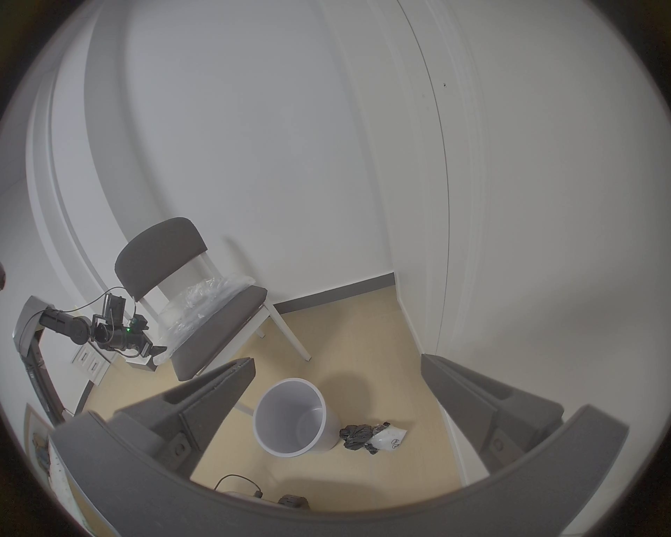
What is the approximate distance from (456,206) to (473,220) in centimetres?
3.2

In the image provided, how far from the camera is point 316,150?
0.657 meters

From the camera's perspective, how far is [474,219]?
0.162 metres

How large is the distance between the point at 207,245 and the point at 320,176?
0.700 metres

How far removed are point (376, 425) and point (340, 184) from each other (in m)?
0.925

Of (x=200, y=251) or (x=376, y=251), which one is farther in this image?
(x=376, y=251)

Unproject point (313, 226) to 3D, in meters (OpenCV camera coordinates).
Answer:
(-0.106, -0.200, 0.836)

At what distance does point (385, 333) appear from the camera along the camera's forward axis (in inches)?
31.75

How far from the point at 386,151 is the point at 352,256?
0.611m

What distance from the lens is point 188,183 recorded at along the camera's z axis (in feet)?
2.184

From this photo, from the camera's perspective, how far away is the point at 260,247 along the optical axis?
877 mm

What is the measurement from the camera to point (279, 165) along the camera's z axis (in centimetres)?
67.9

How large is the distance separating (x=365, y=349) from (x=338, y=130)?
0.937 metres

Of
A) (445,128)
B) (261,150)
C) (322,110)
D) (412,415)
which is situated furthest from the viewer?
(261,150)

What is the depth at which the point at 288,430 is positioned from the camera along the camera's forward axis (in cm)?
49.7

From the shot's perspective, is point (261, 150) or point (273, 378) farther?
point (273, 378)

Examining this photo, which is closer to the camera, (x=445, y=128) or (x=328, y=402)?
(x=445, y=128)

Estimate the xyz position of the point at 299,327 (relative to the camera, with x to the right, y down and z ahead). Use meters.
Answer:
(-0.208, 0.331, 0.994)

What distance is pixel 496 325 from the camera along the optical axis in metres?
0.159

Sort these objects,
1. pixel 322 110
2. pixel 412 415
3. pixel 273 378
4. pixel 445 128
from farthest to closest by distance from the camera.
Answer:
1. pixel 273 378
2. pixel 322 110
3. pixel 412 415
4. pixel 445 128

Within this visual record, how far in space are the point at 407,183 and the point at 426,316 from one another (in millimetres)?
319

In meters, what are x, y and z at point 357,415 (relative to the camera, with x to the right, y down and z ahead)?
(0.080, 0.530, 0.543)

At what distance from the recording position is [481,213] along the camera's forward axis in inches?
5.85
